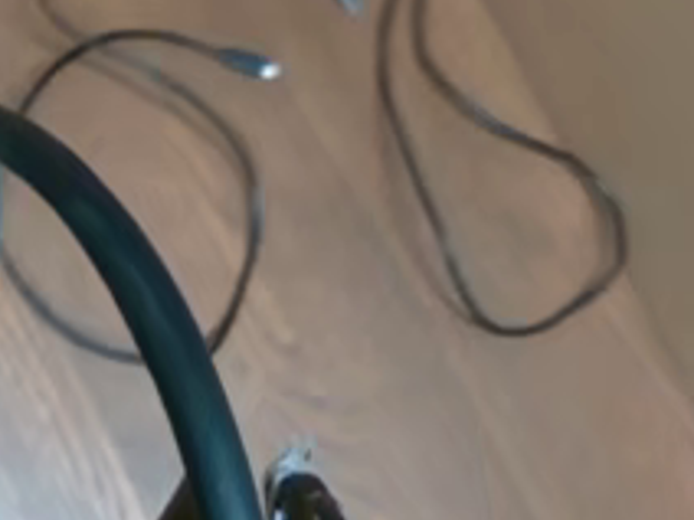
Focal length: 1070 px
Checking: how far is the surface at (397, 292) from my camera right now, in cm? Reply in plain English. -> The estimated depth of the surface at (397, 292) from the camera is 65.6 cm.
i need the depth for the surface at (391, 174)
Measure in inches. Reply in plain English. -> The surface at (391, 174) appears at a camera distance of 26.3 in.
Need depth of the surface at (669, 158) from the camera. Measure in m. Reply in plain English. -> The surface at (669, 158) appears at a camera distance of 0.689 m.
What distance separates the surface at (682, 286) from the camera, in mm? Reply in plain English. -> The surface at (682, 286) appears at a camera distance of 726 mm.
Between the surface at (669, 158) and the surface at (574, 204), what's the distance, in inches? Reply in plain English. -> As the crow flies, the surface at (669, 158) to the surface at (574, 204) is 3.0 in.
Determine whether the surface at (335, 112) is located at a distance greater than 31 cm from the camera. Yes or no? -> Yes
